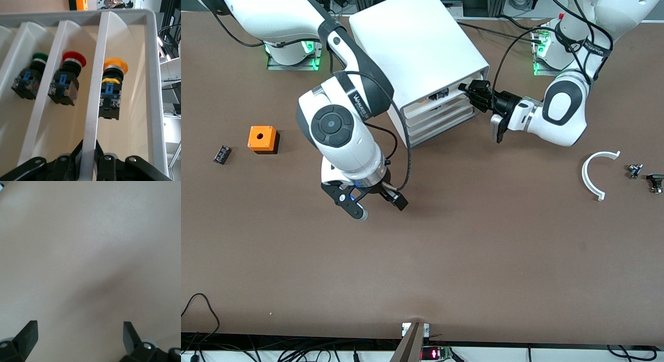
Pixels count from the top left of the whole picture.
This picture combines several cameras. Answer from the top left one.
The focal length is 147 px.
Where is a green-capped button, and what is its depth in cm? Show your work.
Position in the image: (32, 75)
Edges: (21, 98), (36, 52)
Size in the image = √((36 − 21)² + (98 − 52)²) = 48 px
Actual size ≈ 8.0 cm
Depth = focal length × actual size / size in the image = 147 × 8.0 / 48 = 24.5 cm
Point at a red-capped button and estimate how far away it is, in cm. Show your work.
Position in the image: (69, 77)
Edges: (60, 103), (74, 51)
Size in the image = √((74 − 60)² + (103 − 51)²) = 54 px
Actual size ≈ 7.9 cm
Depth = focal length × actual size / size in the image = 147 × 7.9 / 54 = 21.5 cm
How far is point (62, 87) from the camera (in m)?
0.194
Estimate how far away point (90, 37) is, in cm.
24.0
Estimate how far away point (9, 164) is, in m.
0.206
